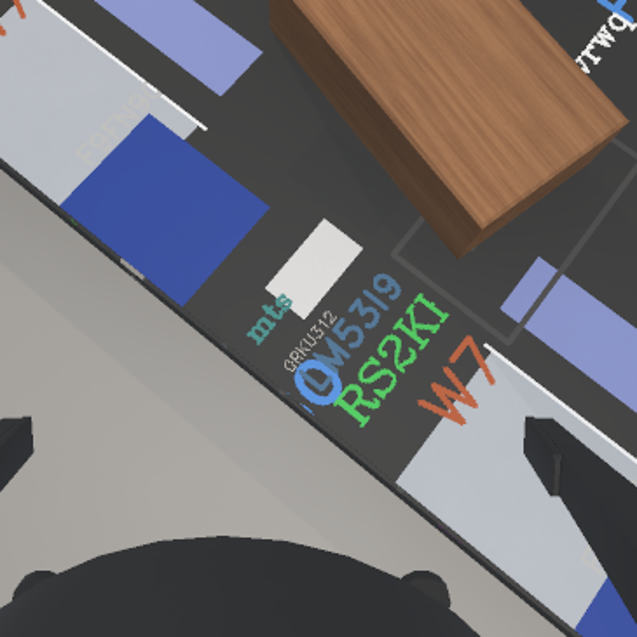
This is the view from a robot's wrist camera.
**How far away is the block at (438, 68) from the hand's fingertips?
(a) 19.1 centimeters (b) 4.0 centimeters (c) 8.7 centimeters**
(c)

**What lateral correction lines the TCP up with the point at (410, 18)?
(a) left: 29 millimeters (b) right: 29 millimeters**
(b)

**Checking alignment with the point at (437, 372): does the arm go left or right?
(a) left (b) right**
(b)

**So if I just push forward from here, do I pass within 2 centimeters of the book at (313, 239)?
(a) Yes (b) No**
(b)

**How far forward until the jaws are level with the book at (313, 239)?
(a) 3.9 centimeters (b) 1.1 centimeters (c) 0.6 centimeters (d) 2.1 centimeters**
(a)

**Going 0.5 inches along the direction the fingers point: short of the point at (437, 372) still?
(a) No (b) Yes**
(b)

